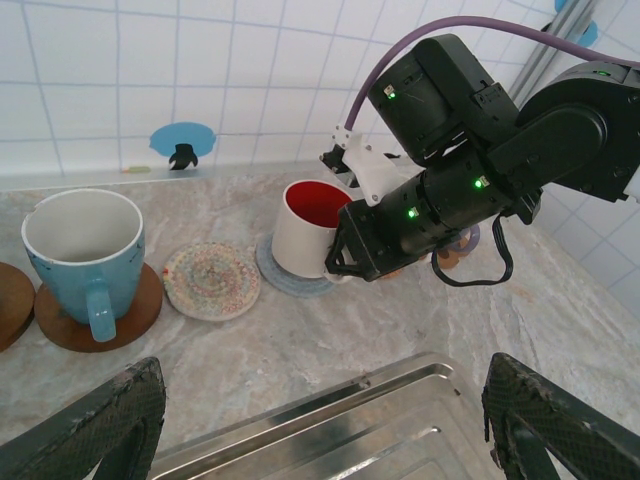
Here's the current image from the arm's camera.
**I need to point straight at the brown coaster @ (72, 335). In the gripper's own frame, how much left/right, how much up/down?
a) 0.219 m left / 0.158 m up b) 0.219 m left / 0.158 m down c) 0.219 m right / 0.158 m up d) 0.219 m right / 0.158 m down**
b

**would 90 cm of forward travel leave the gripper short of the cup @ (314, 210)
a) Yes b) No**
b

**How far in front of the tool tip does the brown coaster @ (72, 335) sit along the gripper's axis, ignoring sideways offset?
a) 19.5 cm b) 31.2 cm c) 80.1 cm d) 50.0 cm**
a

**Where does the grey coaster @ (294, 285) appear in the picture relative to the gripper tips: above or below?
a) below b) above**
b

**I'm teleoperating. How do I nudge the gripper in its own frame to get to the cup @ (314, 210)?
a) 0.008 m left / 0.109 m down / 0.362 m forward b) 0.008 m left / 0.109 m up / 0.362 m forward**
a

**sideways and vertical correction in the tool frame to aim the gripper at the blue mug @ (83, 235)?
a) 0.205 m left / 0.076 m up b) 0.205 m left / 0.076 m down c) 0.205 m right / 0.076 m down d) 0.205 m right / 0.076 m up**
b

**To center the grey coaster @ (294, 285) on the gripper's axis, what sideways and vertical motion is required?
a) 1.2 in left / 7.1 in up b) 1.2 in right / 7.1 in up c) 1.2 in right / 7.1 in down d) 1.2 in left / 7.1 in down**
d

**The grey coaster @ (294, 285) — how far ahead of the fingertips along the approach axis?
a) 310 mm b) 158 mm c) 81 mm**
a

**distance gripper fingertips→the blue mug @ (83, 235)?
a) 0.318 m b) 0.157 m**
a

